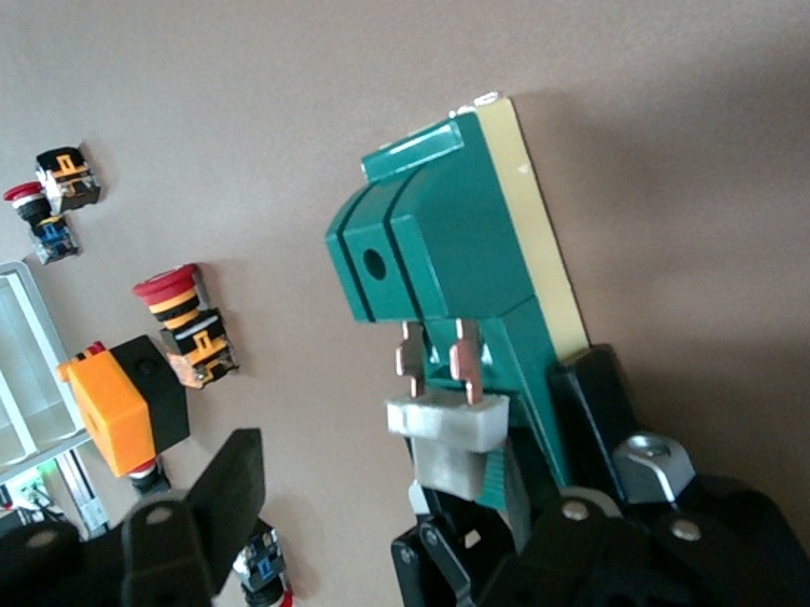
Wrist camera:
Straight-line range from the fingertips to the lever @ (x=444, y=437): 2.7 centimetres.
